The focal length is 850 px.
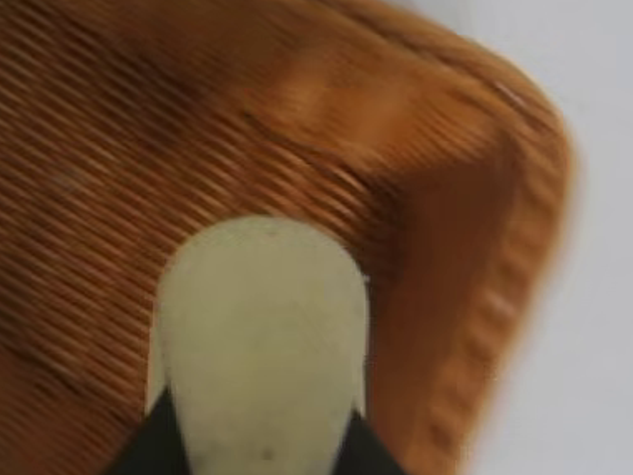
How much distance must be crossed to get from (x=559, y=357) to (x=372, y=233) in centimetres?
7.8

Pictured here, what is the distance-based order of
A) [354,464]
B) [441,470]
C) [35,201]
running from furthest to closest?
[35,201]
[441,470]
[354,464]

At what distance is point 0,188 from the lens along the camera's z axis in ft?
1.032

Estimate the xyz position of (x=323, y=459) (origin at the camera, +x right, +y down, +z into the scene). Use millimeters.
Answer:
(1, 24, 93)

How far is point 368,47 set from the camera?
246 mm

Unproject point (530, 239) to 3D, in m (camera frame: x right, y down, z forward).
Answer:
(0.058, 0.001, 0.238)

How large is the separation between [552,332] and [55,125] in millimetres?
199

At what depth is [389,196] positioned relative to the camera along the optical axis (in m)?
0.320

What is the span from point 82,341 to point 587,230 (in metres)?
0.188

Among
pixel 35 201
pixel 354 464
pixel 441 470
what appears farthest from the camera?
pixel 35 201

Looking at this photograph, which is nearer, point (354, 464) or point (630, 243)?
point (354, 464)

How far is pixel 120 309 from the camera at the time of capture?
31.0 cm

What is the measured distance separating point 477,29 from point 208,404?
10.40 inches

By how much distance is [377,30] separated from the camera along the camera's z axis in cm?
24.0

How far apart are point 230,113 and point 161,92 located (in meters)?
0.028

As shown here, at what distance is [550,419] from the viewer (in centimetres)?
31.0

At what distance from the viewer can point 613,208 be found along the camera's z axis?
12.60 inches

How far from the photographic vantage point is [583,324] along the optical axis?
314 mm

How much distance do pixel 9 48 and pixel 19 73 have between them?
11 mm

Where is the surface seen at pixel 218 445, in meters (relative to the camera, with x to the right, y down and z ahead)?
(-0.011, 0.023, 0.095)

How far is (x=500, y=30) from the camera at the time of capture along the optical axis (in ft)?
1.083

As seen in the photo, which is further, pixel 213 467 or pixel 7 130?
pixel 7 130
